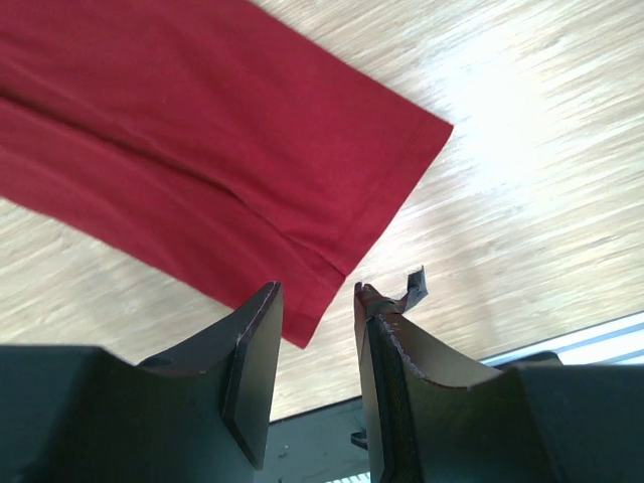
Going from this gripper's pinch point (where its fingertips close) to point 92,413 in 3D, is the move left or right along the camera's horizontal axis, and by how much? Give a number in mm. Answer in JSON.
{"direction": "left", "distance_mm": 18}

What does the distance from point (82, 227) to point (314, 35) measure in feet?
0.882

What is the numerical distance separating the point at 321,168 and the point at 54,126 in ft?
0.735

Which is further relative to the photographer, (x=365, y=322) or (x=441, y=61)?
(x=441, y=61)

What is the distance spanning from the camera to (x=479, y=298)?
1.169 feet

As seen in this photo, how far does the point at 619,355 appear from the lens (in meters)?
0.365

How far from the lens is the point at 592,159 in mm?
297

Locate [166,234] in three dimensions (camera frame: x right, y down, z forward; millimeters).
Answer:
(-142, -6, 356)

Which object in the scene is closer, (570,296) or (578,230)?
(578,230)

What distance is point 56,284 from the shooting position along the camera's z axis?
39.4cm

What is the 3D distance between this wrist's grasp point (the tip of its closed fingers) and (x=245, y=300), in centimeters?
24.3

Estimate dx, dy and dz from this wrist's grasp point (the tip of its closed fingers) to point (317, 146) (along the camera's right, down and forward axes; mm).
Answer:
(-2, -93, 163)

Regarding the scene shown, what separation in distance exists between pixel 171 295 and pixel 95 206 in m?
0.107

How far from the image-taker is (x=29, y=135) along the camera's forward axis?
328 mm

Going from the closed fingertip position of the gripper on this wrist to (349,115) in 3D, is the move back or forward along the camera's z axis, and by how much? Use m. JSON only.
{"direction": "forward", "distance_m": 0.151}

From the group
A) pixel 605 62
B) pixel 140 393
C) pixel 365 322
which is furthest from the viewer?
pixel 605 62

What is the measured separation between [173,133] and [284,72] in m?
0.103

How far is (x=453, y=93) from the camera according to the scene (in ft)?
0.943

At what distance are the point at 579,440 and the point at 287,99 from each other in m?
0.300

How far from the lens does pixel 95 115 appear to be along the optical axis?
1.044 feet

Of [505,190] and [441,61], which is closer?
[441,61]

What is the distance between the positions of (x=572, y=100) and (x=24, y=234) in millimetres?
484

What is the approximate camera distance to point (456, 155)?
0.306 meters

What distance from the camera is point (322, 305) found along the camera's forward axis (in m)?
0.372

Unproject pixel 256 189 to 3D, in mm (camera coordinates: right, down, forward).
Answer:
(-57, -43, 331)

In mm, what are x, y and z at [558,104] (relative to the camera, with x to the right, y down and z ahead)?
(171, -99, 283)

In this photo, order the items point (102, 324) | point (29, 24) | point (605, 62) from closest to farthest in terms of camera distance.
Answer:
point (605, 62) → point (29, 24) → point (102, 324)
